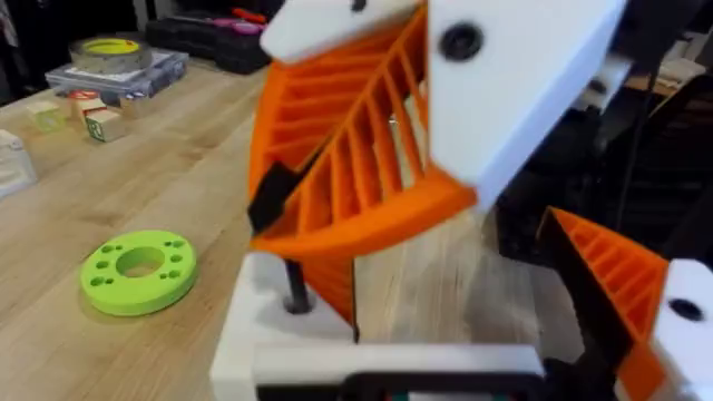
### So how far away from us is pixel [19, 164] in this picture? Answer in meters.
Approx. 0.426 meters.

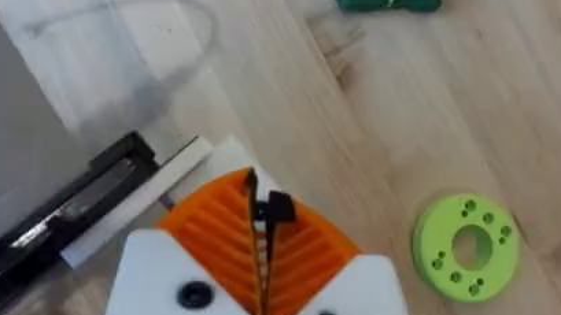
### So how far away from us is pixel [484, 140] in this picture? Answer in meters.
Approx. 0.455 meters.

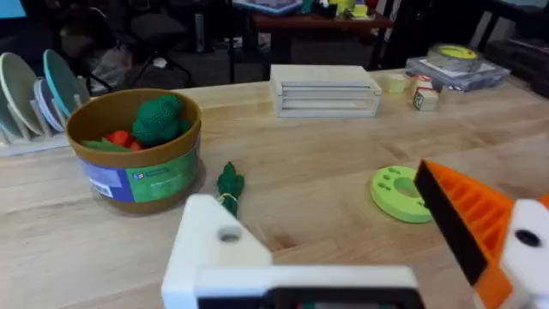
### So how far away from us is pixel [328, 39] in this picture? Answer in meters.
Approx. 3.758 meters.

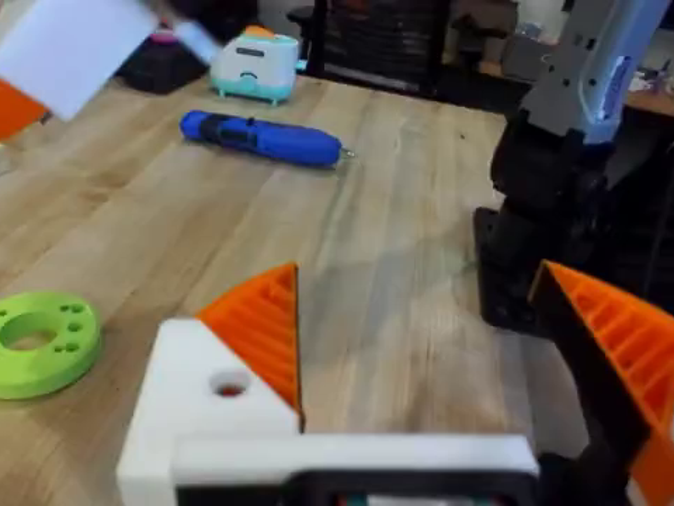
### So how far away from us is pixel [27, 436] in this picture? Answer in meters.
Approx. 0.290 meters.

